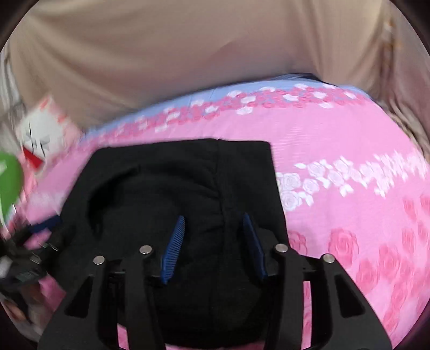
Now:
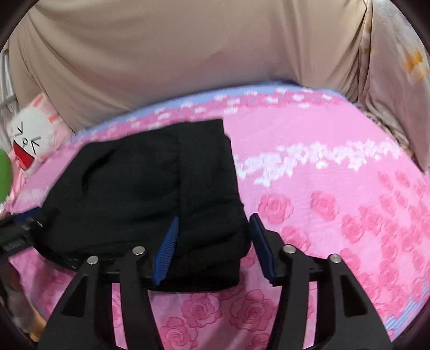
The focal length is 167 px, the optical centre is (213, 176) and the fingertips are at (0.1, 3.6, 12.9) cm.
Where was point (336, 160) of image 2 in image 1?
[362, 182]
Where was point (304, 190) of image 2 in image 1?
[325, 226]
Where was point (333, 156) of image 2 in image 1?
[359, 177]
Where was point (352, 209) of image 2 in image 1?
[372, 250]
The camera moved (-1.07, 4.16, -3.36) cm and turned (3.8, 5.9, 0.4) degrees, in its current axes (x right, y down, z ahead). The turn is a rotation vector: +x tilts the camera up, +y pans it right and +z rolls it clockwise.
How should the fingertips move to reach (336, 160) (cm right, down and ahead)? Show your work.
Match in image 1: (362, 182)
Lens distortion: too large to triangulate
Estimated depth ≈ 20.1 cm
Right of the camera ≈ 18.6 cm
Down from the camera ≈ -2.4 cm
Offset = (right, down, depth) − fingertips = (18.6, -2.4, 20.1) − (0.1, 3.6, 12.9) = (18.5, -6.0, 7.2) cm
If I closed now, would that point be between the fingertips? no
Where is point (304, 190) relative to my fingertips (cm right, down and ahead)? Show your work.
Match in image 1: (325, 226)
Lens distortion: too large to triangulate
Estimated depth ≈ 17.6 cm
Right of the camera ≈ 10.8 cm
Down from the camera ≈ 1.6 cm
Offset = (right, down, depth) − fingertips = (10.8, 1.6, 17.6) − (0.1, 3.6, 12.9) = (10.7, -2.0, 4.7) cm
If I closed now, would that point be between the fingertips? no
